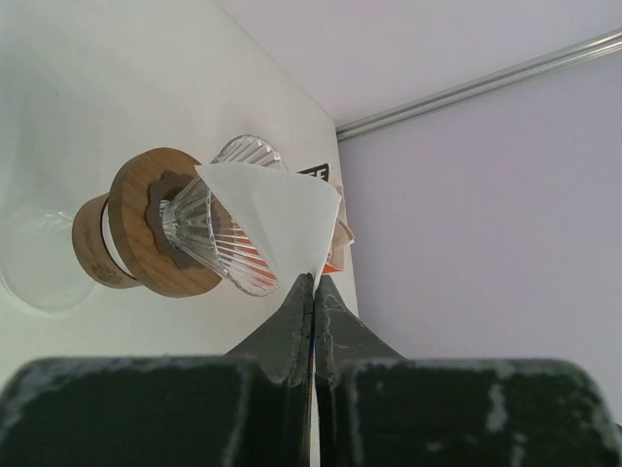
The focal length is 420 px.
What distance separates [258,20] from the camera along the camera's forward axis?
699mm

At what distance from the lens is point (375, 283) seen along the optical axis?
0.944m

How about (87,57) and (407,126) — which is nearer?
(87,57)

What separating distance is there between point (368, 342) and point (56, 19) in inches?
17.74

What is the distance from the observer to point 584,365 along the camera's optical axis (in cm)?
72.9

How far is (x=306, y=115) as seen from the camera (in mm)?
866

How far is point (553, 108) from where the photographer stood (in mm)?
837

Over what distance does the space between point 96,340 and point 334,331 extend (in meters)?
0.333

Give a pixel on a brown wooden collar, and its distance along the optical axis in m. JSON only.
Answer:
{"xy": [143, 233], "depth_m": 0.244}

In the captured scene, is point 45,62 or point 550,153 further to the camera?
point 550,153

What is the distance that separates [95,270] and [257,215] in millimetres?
168

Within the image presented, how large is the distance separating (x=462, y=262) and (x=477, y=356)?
190 mm

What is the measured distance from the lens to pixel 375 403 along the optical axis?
0.103 feet

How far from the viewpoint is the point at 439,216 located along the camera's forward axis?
90.6 cm

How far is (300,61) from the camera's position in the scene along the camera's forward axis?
0.805 m

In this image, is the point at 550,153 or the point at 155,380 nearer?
the point at 155,380

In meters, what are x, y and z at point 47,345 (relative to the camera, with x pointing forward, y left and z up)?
(0.321, 0.202, -0.086)

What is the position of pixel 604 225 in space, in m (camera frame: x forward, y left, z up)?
(0.756, -0.545, 0.015)
